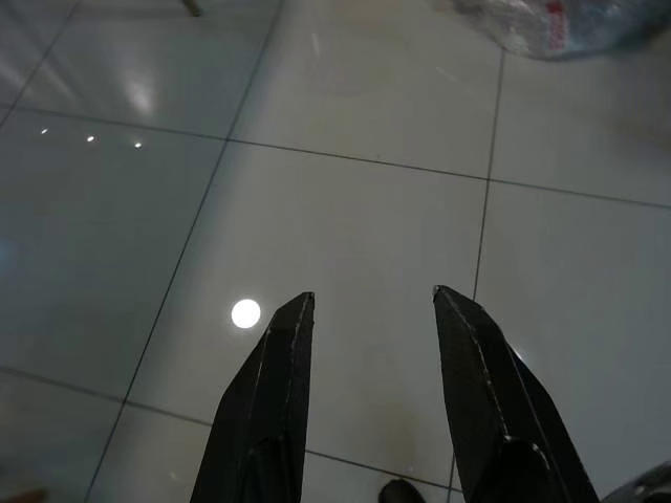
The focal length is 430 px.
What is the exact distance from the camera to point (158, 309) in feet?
2.65

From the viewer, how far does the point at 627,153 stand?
870 millimetres

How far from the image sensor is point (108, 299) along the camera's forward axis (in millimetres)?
821

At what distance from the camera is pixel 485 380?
77 millimetres

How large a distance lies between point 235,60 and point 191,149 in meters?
0.26

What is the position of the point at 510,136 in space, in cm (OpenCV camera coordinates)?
(34.8, -23.7, 88.8)

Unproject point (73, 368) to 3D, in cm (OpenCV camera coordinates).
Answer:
(-50.0, 21.9, 78.6)

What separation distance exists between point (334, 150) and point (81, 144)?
0.57 metres

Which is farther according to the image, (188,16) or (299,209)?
(188,16)

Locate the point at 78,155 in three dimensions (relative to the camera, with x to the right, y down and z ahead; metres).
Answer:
(-0.583, -0.209, 0.931)

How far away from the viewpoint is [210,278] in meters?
0.82

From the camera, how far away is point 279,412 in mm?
71

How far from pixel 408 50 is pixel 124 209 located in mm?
721

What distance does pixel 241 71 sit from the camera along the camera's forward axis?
99.5 cm

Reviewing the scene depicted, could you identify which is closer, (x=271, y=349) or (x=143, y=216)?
(x=271, y=349)

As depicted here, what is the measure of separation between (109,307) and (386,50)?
815mm

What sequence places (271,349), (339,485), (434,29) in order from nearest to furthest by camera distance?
(271,349) → (339,485) → (434,29)

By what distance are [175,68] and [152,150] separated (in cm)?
23.3

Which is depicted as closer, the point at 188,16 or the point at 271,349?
the point at 271,349

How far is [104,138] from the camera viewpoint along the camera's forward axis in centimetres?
94.4

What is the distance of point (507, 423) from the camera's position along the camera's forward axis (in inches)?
2.71

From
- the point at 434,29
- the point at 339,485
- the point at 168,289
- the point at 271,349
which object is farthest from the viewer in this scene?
the point at 434,29

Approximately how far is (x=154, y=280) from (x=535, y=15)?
961 mm
